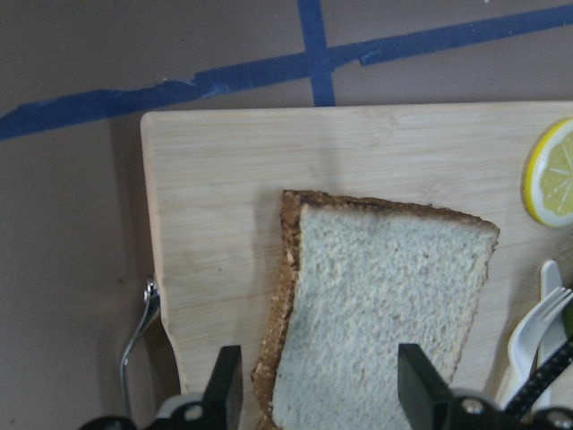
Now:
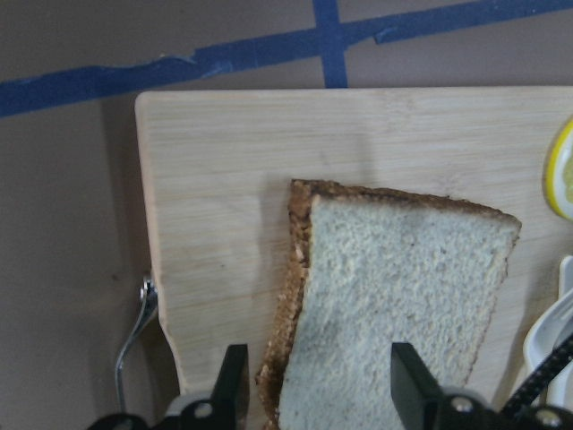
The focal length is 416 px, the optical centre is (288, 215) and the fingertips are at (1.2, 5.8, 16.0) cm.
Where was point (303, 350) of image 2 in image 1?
[295, 348]
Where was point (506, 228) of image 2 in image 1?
[485, 234]
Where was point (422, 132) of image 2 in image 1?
[404, 145]
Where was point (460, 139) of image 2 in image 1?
[441, 152]
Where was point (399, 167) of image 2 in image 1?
[384, 178]
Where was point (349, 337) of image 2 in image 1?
[338, 336]
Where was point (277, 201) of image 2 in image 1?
[270, 209]
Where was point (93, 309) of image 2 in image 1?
[100, 310]
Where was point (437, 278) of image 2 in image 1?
[420, 280]
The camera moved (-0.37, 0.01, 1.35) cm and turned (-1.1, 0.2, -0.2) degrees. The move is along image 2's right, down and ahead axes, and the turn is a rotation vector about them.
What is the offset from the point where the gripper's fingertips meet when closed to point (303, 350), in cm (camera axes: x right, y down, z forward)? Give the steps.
Same point in image 1: (295, 348)
Lens distortion: small
Corrected for the turn = (295, 348) rotated by (1.1, -0.2, 0.2) degrees = (293, 339)
Shift in y = 339 - 350 = -11 px
Pixels from centre = 339 - 215 = 124 px
Depth = (focal length · move down - pixels from centre · move ahead) / shift = (416 · 0.01 - 124 · 1.35) / (-11) = (4.16 - 167.4) / (-11) = -163.24 / (-11) = 14.8 cm
Right of the camera = (x - centre x) · depth / focal length = (303 - 288) · 14.8 / 416 = 0.5 cm
Down from the camera = (y - centre y) · depth / focal length = (350 - 215) · 14.8 / 416 = 4.8 cm
From the fingertips = (right, down, depth) - fingertips = (0.5, 4.8, 14.8) - (1.2, 5.8, 16.0) = (-0.7, -1.0, -1.2) cm
Between the fingers? maybe
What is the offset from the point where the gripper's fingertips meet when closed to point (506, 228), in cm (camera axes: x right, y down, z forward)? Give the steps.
Same point in image 1: (485, 234)
Lens distortion: small
Corrected for the turn = (485, 234) rotated by (1.1, -0.2, 0.2) degrees = (483, 227)
Shift in x = 483 - 506 = -23 px
Pixels from centre = 483 - 288 = 195 px
Depth = (focal length · move right - pixels from centre · move ahead) / shift = (416 · (-0.37) - 195 · 1.35) / (-23) = (-153.92 - 263.25) / (-23) = -417.17 / (-23) = 18.1 cm
Right of the camera = (x - centre x) · depth / focal length = (506 - 288) · 18.1 / 416 = 9.5 cm
Down from the camera = (y - centre y) · depth / focal length = (228 - 215) · 18.1 / 416 = 0.6 cm
From the fingertips = (right, down, depth) - fingertips = (9.5, 0.6, 18.1) - (1.2, 5.8, 16.0) = (8.3, -5.2, 2.1) cm
Between the fingers? no
